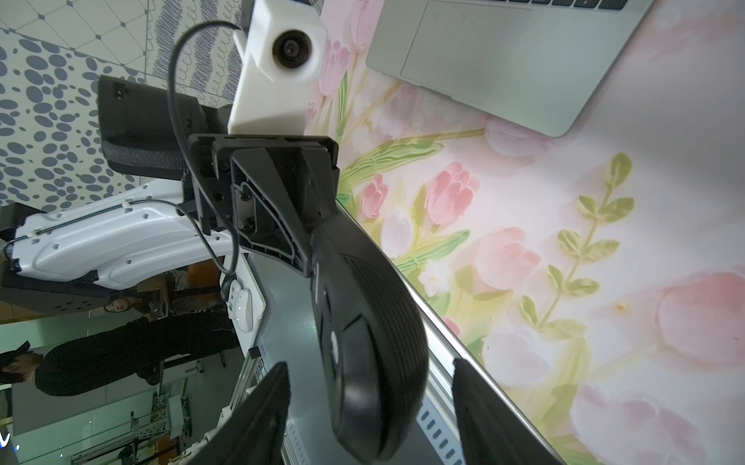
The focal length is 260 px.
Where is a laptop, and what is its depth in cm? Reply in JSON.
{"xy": [521, 59], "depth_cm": 25.5}
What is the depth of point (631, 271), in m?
0.21
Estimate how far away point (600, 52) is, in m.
0.21
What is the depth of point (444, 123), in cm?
32.4
